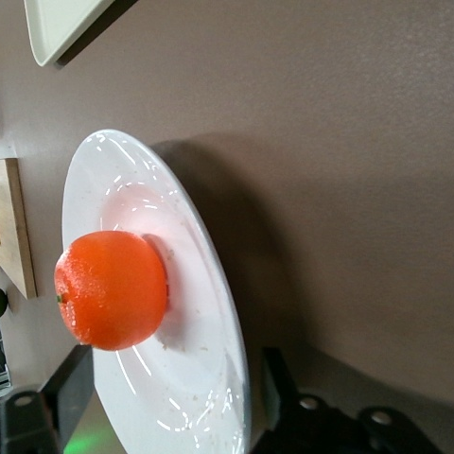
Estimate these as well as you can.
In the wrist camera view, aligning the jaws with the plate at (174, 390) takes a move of 0.3 inches left and 2.2 inches down.
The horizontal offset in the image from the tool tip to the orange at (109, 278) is 1.5 inches left.
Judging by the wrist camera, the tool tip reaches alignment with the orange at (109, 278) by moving up.
